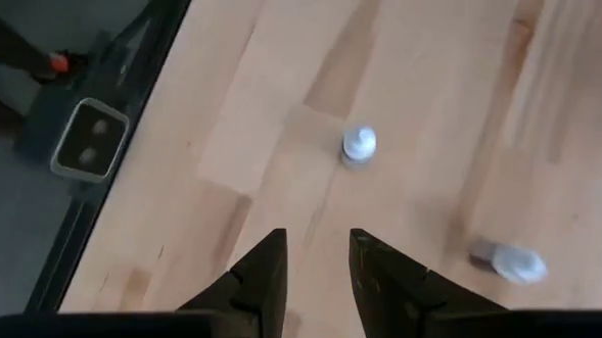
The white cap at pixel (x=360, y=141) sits 8.0 cm from the gripper's fingertips.
